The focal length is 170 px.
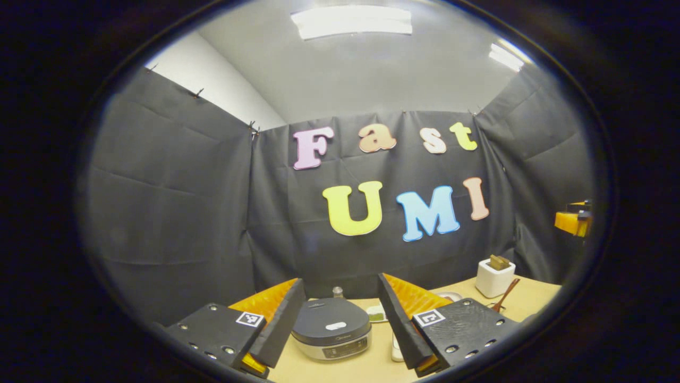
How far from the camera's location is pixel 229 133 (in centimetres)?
105.0

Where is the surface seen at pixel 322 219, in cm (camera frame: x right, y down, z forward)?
(-10.5, 17.8, 100.1)

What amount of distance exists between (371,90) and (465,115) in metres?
1.68

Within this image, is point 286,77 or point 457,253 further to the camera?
point 286,77

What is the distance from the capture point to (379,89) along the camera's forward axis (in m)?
2.19

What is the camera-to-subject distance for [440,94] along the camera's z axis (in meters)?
1.99

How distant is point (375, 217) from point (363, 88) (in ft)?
7.93

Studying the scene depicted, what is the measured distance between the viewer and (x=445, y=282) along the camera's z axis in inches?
30.14

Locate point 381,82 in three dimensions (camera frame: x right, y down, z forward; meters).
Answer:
(0.636, -1.934, 2.026)

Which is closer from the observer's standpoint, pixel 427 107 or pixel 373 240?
pixel 373 240

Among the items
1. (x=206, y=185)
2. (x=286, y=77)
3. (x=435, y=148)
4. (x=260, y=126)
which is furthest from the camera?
(x=286, y=77)

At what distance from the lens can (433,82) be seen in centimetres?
177.2

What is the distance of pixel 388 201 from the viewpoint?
972 millimetres

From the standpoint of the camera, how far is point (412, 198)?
95.1 centimetres

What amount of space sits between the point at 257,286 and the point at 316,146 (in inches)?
47.68

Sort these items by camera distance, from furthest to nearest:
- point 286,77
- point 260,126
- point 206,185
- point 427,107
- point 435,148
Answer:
point 427,107
point 286,77
point 260,126
point 435,148
point 206,185

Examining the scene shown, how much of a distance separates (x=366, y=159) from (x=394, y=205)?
379mm

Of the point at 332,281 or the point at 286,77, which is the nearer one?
the point at 332,281

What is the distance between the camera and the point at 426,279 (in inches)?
31.37

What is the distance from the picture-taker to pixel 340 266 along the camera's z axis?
35.37 inches

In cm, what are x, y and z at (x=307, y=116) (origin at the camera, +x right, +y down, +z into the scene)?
(-63.1, -168.9, 295.9)

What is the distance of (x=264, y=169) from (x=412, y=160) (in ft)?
3.49

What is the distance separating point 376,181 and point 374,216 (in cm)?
24.8
